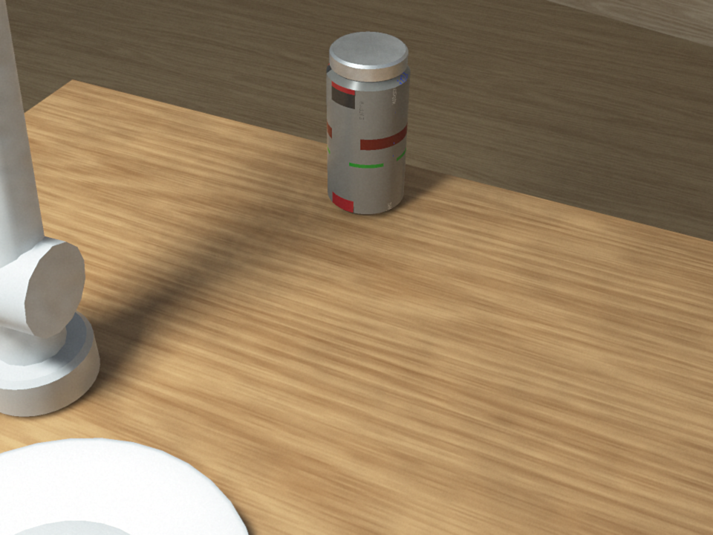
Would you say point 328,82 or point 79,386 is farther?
point 328,82

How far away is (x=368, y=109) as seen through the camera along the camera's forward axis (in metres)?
0.725

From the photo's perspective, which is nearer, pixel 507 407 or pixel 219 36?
pixel 507 407

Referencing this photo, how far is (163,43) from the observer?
8.313 ft

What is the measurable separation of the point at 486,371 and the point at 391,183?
0.203 m

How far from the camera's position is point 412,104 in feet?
7.515

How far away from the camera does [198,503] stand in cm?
54.8

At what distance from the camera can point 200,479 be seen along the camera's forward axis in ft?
1.826

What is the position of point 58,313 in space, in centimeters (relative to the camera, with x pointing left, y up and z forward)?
(19.4, -3.0, 58.9)

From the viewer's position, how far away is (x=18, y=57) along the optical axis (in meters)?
2.459

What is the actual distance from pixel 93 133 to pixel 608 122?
5.298ft

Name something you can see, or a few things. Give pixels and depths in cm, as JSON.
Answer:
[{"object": "jar", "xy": [367, 122], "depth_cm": 73.2}]

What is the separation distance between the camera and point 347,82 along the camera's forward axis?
2.356ft

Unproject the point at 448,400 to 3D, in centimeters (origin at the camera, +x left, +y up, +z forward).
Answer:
(-6.5, -9.3, 63.5)

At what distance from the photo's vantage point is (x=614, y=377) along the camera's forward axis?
2.144 feet

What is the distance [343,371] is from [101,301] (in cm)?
20.5

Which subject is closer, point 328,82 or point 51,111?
point 328,82

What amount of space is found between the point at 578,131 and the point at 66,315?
1.796m
